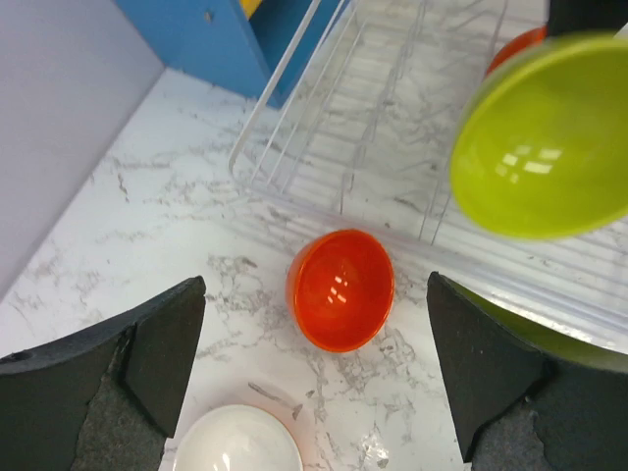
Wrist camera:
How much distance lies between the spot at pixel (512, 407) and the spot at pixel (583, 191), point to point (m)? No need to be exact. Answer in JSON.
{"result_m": 0.18}
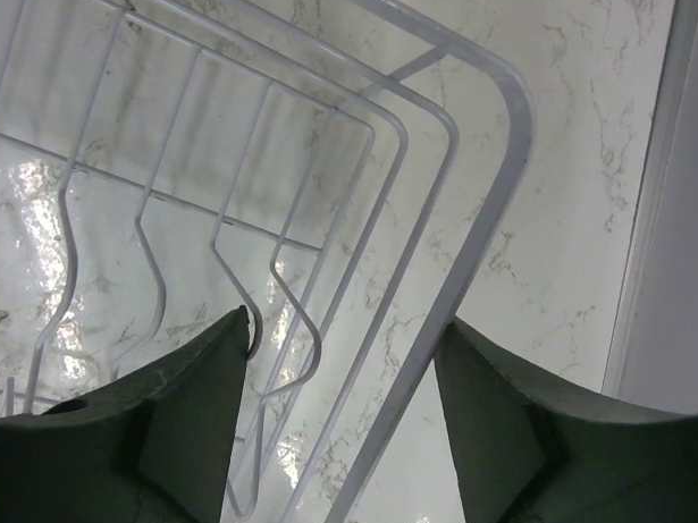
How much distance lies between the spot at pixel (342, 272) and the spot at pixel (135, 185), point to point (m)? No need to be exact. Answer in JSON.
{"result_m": 0.11}
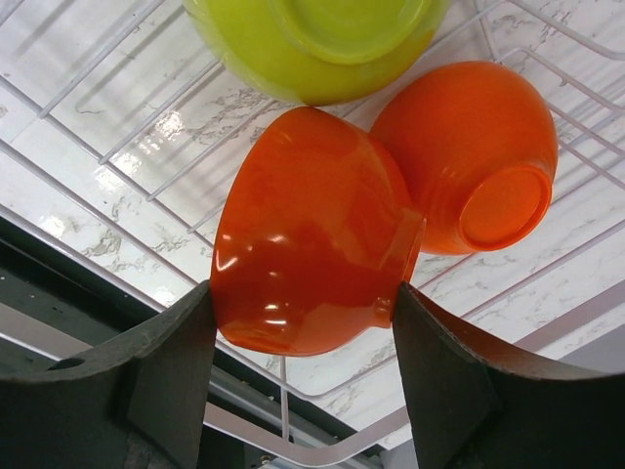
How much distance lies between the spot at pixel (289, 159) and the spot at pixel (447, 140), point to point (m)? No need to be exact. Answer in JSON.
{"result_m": 0.09}
